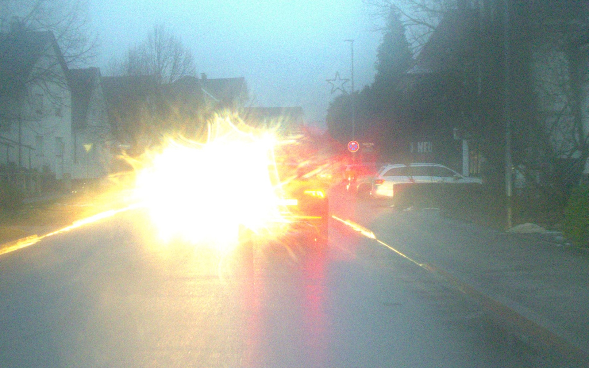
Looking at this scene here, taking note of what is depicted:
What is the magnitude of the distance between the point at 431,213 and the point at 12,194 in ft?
43.2

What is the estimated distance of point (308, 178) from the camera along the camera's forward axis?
20.2 metres

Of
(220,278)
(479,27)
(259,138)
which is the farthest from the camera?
(479,27)

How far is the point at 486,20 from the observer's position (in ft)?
76.1

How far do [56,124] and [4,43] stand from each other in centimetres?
4110

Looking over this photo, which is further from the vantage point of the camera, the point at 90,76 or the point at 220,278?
the point at 90,76

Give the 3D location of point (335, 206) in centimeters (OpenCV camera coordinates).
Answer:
(82, 50, 2009)

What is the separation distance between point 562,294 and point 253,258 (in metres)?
9.12

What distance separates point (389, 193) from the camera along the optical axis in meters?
38.2

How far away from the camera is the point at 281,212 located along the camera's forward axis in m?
20.0

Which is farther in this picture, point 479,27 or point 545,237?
point 479,27

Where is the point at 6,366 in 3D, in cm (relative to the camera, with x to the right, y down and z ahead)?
(-220, 142, 810)

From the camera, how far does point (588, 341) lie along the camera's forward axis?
8464mm

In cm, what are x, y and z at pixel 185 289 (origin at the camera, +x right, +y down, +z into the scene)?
(-137, 138, 1342)

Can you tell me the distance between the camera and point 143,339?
943 centimetres

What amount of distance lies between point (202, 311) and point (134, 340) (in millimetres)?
1831

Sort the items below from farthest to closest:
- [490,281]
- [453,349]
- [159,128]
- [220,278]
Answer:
1. [159,128]
2. [220,278]
3. [490,281]
4. [453,349]

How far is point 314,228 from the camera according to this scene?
20.0 meters

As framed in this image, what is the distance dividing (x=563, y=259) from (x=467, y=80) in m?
9.52

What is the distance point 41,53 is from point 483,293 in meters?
20.0

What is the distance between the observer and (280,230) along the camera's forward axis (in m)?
20.0

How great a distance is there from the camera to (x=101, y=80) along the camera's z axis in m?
31.9

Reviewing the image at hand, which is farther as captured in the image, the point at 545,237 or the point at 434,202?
the point at 434,202
